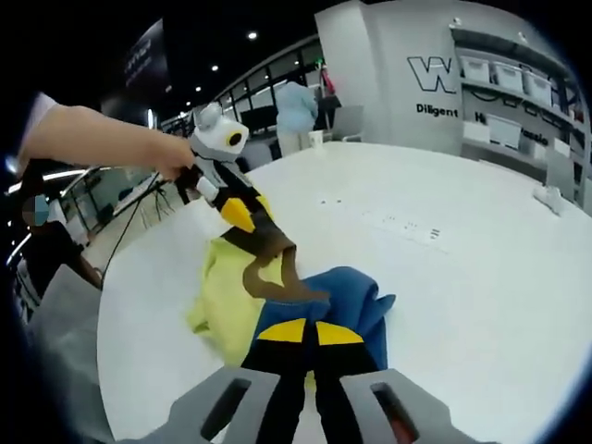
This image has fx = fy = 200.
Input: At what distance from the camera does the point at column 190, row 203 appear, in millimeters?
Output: 618
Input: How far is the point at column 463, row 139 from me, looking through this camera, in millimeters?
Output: 1161
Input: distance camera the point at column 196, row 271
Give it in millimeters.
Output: 298
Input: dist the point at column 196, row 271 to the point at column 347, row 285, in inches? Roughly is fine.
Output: 10
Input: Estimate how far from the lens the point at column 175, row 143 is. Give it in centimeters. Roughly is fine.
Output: 22
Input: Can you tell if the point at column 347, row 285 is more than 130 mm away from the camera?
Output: yes
